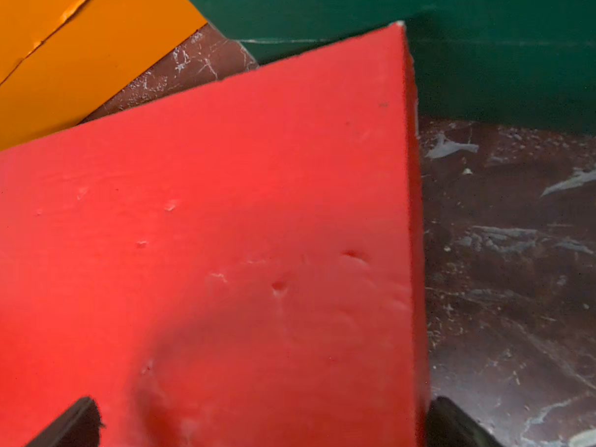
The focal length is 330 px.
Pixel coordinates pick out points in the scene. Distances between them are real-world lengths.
Operator: Please estimate how far the spot at pixel <19, 400> lies from the spot at pixel <439, 62>.
Robot: 225 millimetres
Operator: From this vantage point, how far off is the spot at pixel <19, 400>?
Robot: 130 millimetres
Operator: For the log: distance between the spot at pixel <228, 21> and the spot at pixel <6, 358>?
Robot: 180 millimetres
